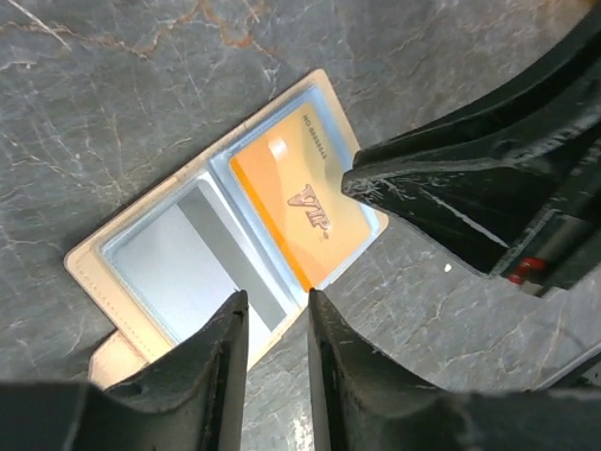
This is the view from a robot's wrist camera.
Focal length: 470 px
What's the z-distance of the surface at <534, 205> from the camera? about 18.6 centimetres
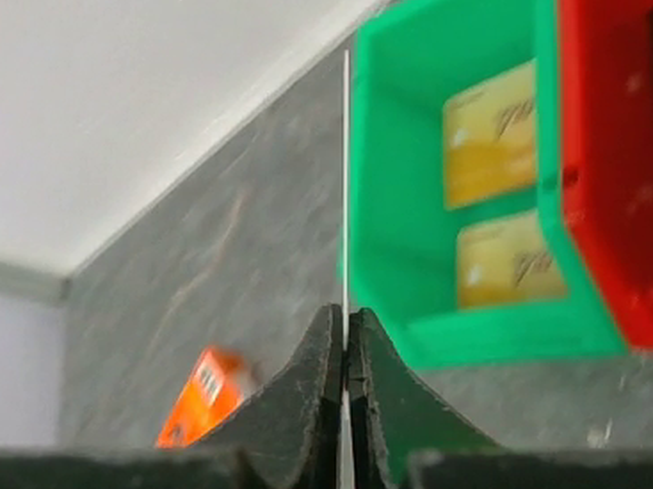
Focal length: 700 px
What's the z-distance of the surface at <417, 13> from the camera? about 35.1 centimetres
